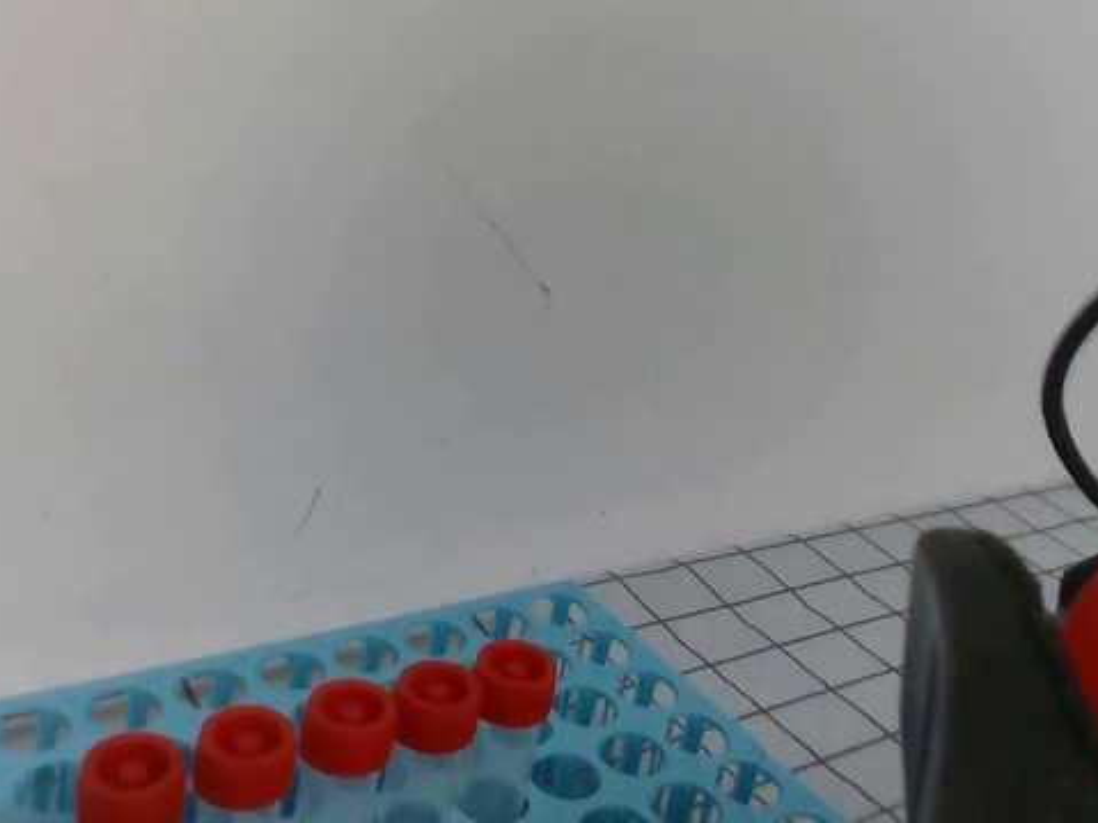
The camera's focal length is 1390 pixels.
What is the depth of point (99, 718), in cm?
52.3
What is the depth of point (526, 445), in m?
0.69
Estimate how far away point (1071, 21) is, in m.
0.82
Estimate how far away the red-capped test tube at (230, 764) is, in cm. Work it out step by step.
True span ≈ 2.9 cm
Endpoints: (195, 764), (294, 764)
Span in pixels = 294 - 195 = 99 px
Distance from the camera = focal length × true span / span in pixels = 1390 × 2.9 / 99 = 40.7 cm
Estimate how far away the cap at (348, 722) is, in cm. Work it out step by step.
True span ≈ 2.9 cm
Endpoints: (348, 679), (348, 776)
Span in pixels = 776 - 679 = 97 px
Distance from the camera = focal length × true span / span in pixels = 1390 × 2.9 / 97 = 41.6 cm
